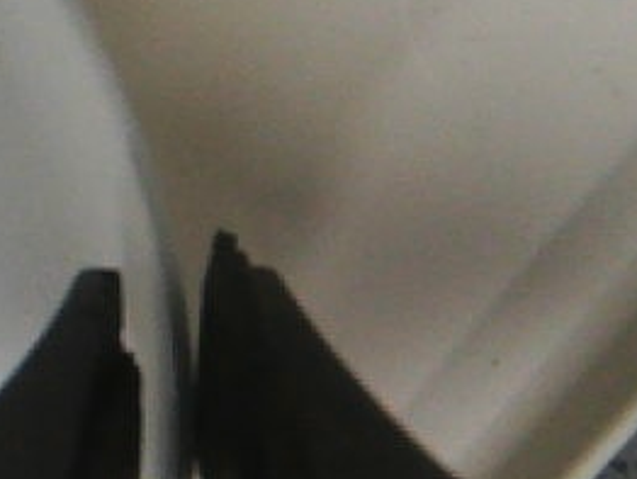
Q1. Please tell me the depth of the surface at (96, 390) as seen from the camera. Answer in inches.
A1. 3.8 inches

Q2. Please tell me the depth of the surface at (327, 171) as seen from the camera. Answer in inches.
A2. 6.1 inches

Q3. Please tell me the depth of the surface at (244, 402) as seen from the camera. Answer in inches.
A3. 4.1 inches

